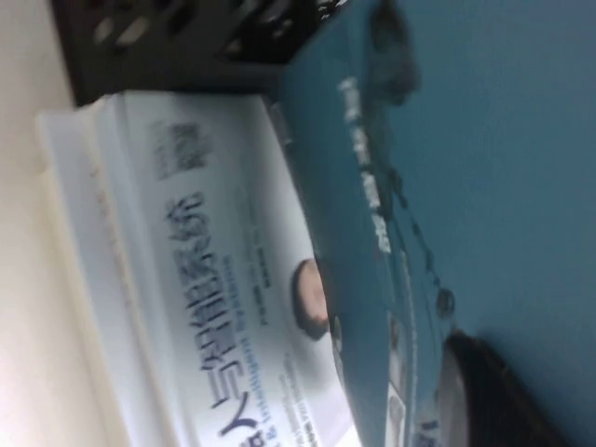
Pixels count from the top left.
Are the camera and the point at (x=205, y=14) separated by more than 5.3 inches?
yes
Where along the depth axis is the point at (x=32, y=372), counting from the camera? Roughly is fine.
26 centimeters
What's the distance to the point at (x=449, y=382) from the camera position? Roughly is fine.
10 centimeters
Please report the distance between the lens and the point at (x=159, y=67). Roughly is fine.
27 centimeters
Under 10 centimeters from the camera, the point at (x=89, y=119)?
no
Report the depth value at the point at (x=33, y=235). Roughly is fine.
27 centimeters
